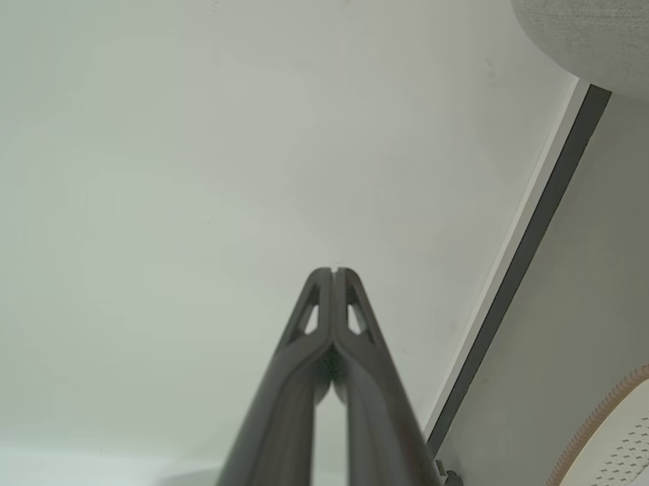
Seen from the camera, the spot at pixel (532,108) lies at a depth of 63.6 cm.
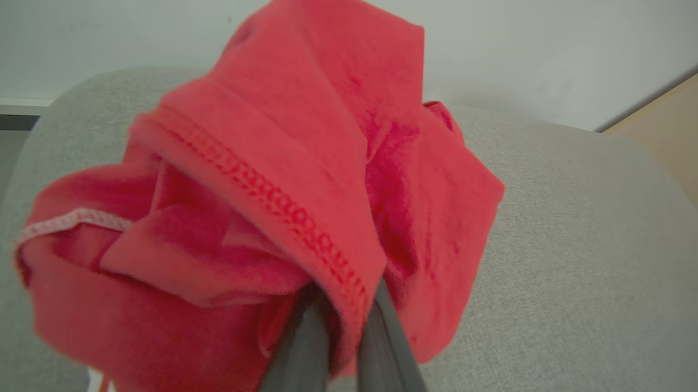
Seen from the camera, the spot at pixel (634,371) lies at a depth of 16.1 cm.
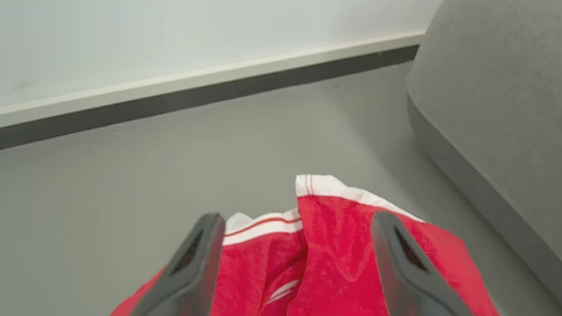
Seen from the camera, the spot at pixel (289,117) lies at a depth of 68.5 cm.
